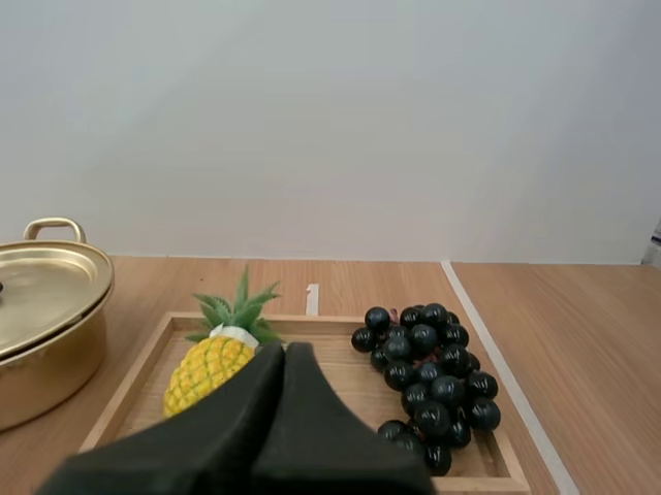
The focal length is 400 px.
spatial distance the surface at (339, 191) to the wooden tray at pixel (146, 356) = 10.6 in
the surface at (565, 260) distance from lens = 20.4 in
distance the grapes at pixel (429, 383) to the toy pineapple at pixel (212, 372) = 5.5 in
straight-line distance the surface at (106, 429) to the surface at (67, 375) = 2.6 in
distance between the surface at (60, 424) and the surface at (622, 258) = 24.7 in
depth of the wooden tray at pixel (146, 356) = 12.3 in
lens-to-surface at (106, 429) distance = 9.9 in
